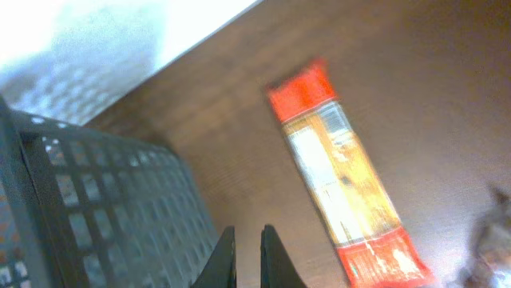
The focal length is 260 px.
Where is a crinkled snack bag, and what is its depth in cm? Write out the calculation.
Position in the image: (382, 263)
Endpoints: (314, 201), (373, 171)
Size in the image = √((373 - 314)² + (201 - 171)²) = 66 px
Actual size ≈ 8.6 cm
Distance = focal length × actual size / size in the image = 260 × 8.6 / 66 = 33.9 cm
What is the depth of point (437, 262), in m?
0.32
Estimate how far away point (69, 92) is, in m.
0.42
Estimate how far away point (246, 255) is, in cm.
40.4
